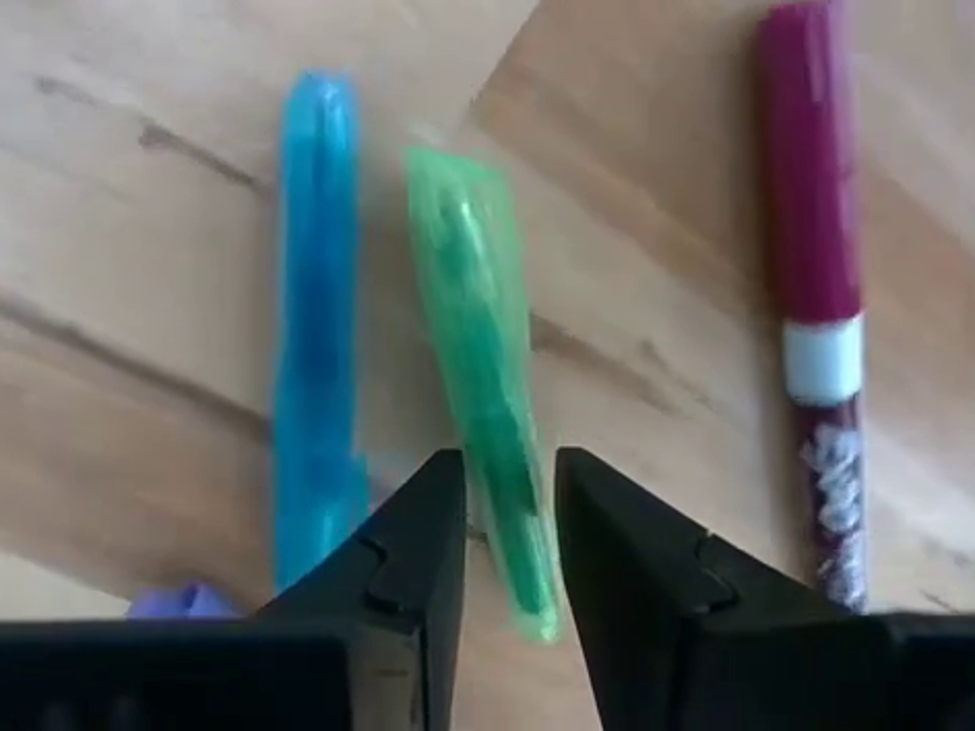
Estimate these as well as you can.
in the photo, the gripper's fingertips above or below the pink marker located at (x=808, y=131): Below.
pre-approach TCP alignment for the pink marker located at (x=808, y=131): Right by 2 inches, up by 2 inches.
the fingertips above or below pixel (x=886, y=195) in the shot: Below.
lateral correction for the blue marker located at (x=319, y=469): Left.
